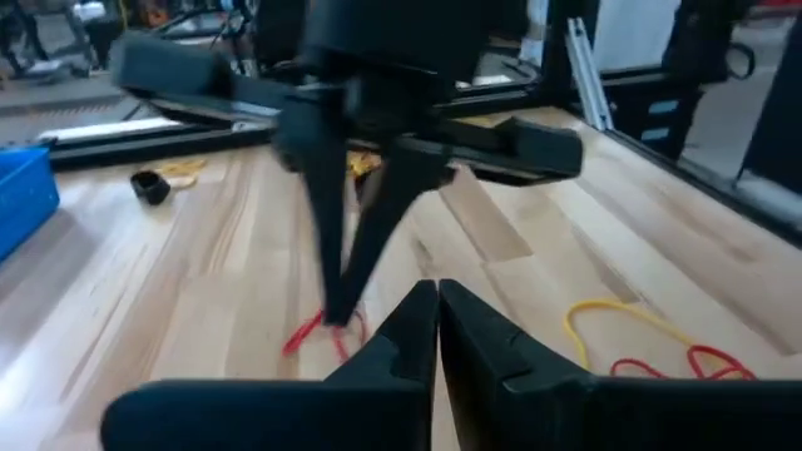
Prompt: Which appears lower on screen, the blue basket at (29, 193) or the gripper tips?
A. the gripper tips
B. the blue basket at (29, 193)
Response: A

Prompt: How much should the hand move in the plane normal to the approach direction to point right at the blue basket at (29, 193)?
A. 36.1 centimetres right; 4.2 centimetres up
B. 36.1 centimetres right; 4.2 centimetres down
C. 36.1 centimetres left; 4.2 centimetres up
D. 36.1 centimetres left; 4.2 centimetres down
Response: D

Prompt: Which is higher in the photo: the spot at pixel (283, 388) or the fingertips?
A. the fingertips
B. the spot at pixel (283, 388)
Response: A

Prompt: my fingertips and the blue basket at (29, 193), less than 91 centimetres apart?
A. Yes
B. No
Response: A

